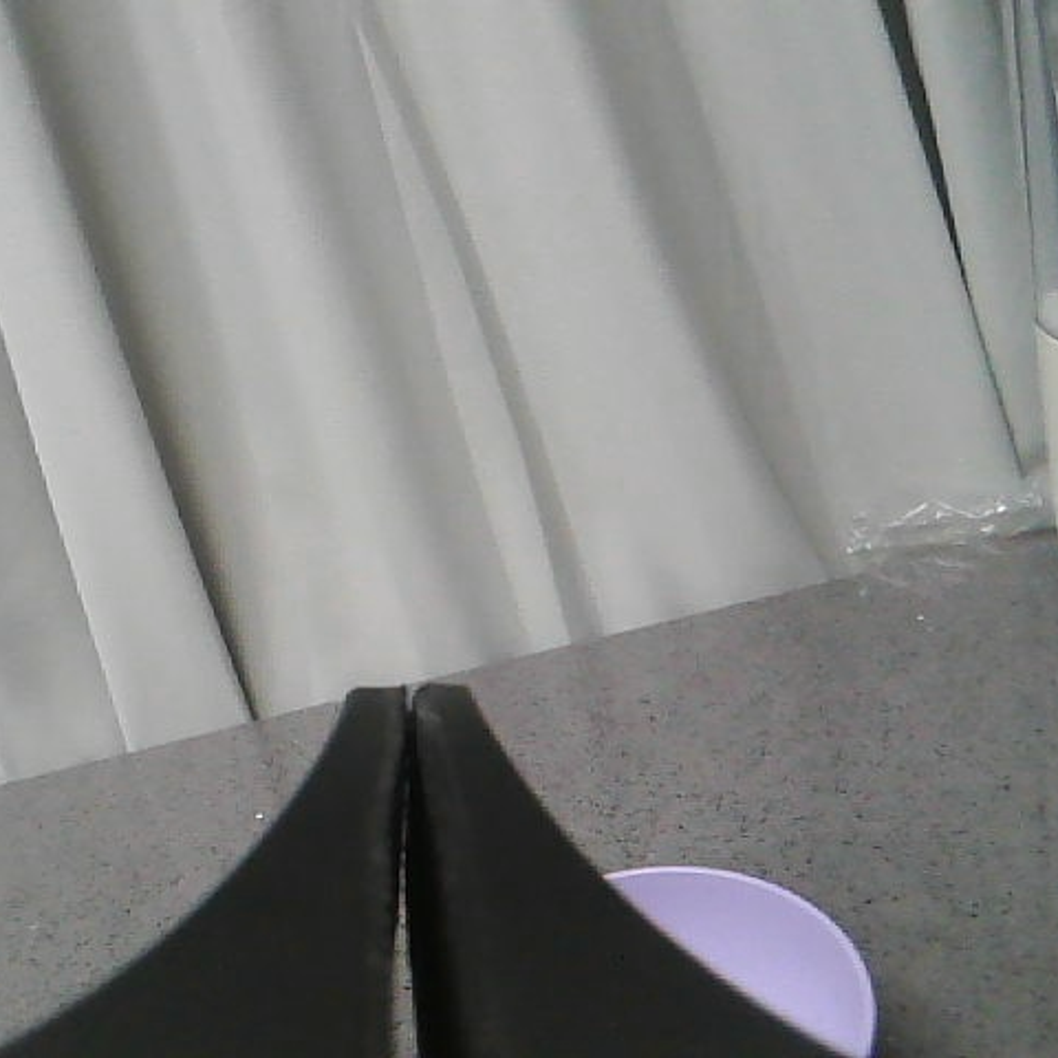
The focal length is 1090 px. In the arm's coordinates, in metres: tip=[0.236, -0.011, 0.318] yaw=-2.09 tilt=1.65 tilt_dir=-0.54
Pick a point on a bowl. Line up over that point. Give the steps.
Bowl: at (765, 973)
Spot straight below the gripper: below the picture
Error right in the picture ≈ 0.074 m
Error up in the picture ≈ 0.211 m
Picture right, in the arm's axes = (cos(yaw), sin(yaw)) = (cos(-2.09), sin(-2.09)) = (-0.496, -0.868)
Picture up, in the arm's axes = (-sin(yaw), cos(yaw)) = (0.868, -0.496)
Move = error right · picture right + error up · picture up = 0.074 · (-0.496, -0.868) + 0.211 · (0.868, -0.496) = (0.146, -0.169) m
New position = tip + move = (0.236, -0.011) + (0.146, -0.169) = (0.382, -0.180) m
Distance to move = √(0.146² + (-0.169)²) = 0.223 m
Lined up before moving (within 0.02 m)? 0.223 ≥ 0.02, so no
